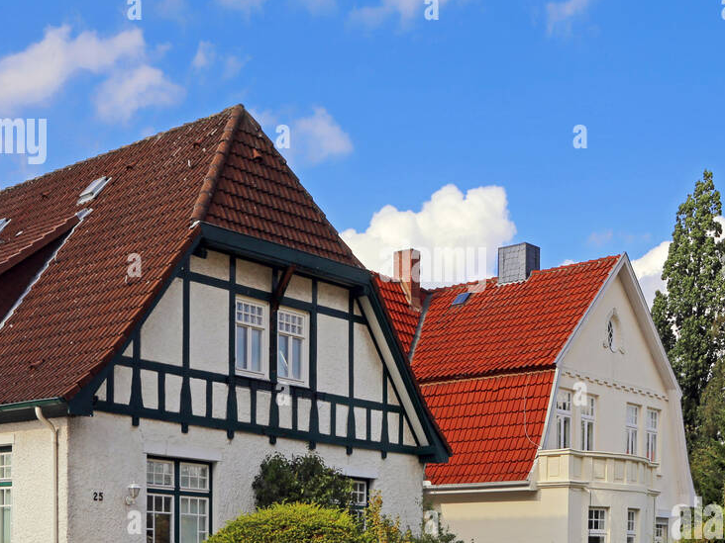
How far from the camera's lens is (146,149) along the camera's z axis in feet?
80.7

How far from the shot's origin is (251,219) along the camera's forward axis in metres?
21.5

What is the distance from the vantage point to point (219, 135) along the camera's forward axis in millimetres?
22768

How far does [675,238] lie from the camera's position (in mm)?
45992

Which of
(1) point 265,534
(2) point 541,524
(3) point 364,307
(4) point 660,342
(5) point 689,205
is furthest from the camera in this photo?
(5) point 689,205

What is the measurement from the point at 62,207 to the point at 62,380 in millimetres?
7385

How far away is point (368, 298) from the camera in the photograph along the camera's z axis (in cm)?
2326

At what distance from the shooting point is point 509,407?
29.5 meters

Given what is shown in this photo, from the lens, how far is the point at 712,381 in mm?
43778

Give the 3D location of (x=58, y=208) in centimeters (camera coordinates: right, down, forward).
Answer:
(-589, -122, 2497)

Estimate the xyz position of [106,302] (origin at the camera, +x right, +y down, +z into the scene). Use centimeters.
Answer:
(-398, 48, 1992)

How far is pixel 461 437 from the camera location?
98.5 feet

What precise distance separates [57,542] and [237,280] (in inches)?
213

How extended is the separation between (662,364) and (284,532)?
2262 cm

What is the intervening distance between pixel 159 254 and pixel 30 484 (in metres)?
4.04

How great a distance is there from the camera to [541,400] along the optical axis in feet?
94.9

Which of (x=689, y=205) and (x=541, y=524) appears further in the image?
(x=689, y=205)

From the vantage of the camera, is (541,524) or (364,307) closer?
(364,307)

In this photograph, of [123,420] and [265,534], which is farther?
[123,420]

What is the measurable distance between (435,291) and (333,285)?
13152 millimetres

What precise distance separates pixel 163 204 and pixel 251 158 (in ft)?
6.13

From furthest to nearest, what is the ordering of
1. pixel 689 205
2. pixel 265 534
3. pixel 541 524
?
pixel 689 205 → pixel 541 524 → pixel 265 534

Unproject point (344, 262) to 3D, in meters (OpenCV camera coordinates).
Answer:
(-0.33, -0.16, 22.82)
